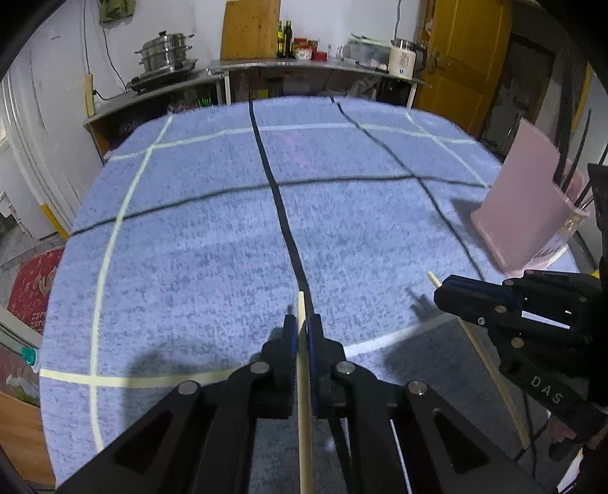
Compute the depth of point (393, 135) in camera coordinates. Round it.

Estimated at 32 centimeters.

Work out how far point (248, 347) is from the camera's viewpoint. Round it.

13 centimeters.

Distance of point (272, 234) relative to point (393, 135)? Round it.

Around 29 centimeters, point to point.

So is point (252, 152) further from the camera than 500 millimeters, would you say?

nope

